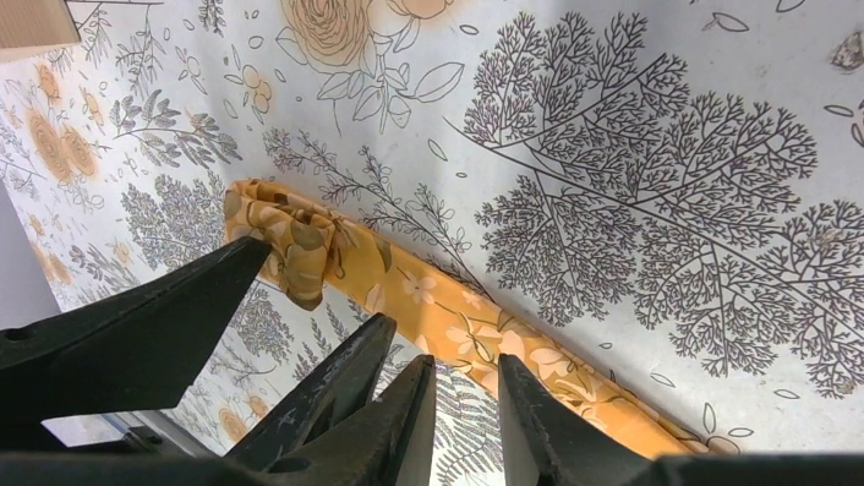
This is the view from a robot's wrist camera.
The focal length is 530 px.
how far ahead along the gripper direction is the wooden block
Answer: Something like 15.9 cm.
